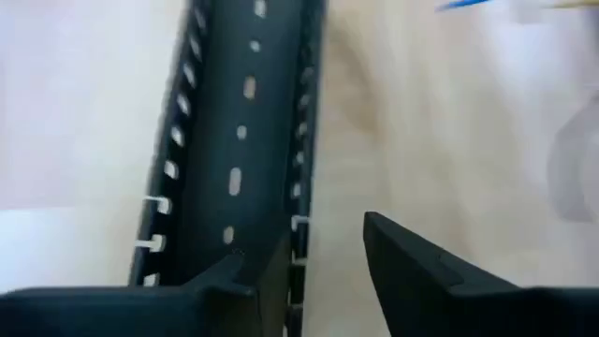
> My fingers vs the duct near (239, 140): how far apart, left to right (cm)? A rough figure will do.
About 4 centimeters to the left.
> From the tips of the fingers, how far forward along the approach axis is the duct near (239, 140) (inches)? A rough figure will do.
I'd say 2 inches.
